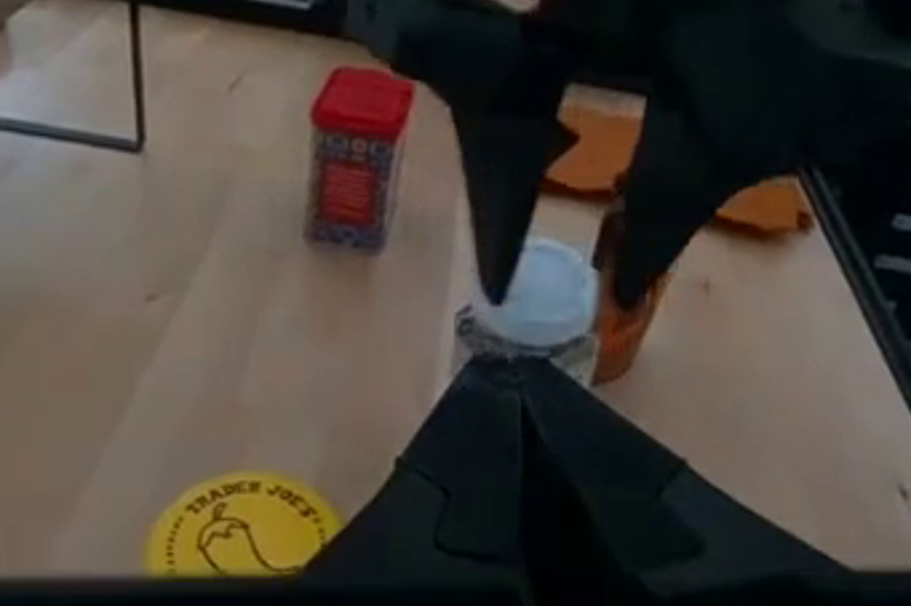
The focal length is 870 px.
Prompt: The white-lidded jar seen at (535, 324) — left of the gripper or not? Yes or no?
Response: No

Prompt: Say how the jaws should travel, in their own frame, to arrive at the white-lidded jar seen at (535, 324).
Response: Right 2.3 centimeters; down 7.3 centimeters; forward 18.0 centimeters

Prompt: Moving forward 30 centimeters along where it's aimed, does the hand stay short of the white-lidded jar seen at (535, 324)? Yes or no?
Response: No

